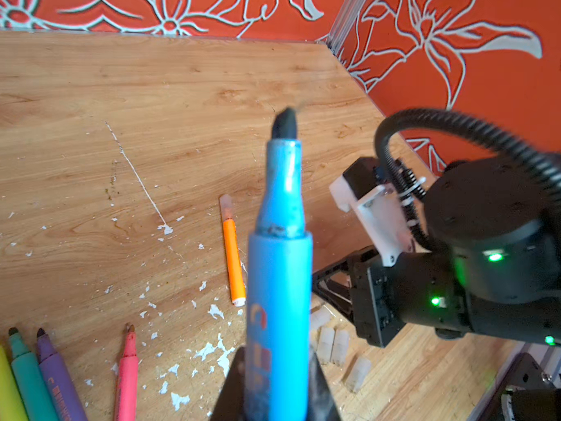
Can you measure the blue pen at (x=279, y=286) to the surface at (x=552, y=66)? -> 676 millimeters
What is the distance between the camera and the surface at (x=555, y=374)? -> 440 millimeters
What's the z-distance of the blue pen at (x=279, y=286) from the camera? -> 57 millimeters
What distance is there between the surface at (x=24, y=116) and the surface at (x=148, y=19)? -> 292 millimeters
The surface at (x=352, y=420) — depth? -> 299 millimeters
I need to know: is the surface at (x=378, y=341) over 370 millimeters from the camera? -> no
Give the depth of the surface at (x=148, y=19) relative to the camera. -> 496 millimeters
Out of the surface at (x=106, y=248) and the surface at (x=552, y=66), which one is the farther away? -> the surface at (x=552, y=66)
